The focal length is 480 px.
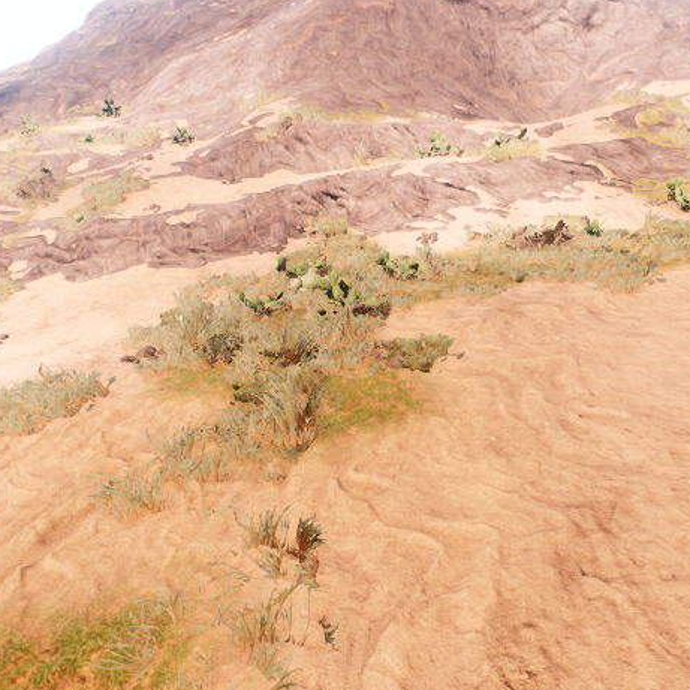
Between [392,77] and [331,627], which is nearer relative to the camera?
[331,627]

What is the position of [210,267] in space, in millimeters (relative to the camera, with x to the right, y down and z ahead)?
(-2575, -1480, 9751)

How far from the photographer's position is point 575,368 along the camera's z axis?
10.3 ft

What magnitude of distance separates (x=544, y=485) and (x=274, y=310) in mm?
4834

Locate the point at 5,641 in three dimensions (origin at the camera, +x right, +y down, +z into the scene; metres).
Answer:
(-1.21, 1.07, 1.77)

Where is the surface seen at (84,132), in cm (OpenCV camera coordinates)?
(-901, -736, 1829)

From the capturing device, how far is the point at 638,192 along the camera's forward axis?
9885mm

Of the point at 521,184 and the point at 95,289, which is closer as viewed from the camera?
the point at 95,289

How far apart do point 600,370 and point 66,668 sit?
3.17 m

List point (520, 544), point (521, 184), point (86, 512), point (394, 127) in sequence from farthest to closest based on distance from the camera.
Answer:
point (394, 127), point (521, 184), point (86, 512), point (520, 544)

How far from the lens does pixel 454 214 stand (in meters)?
9.75

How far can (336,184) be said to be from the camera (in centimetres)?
1062

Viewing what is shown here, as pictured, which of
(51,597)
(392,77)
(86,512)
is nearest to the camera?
(51,597)

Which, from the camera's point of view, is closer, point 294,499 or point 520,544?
point 520,544

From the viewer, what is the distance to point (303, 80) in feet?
53.8

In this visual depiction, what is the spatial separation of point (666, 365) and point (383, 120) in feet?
42.6

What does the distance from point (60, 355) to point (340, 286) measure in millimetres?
3415

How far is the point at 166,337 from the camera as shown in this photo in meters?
5.83

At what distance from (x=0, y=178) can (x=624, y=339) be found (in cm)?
1738

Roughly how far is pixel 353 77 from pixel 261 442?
16.1 metres

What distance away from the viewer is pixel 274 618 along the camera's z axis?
5.11 feet

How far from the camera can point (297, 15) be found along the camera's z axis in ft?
60.4

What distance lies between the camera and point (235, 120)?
51.8 ft
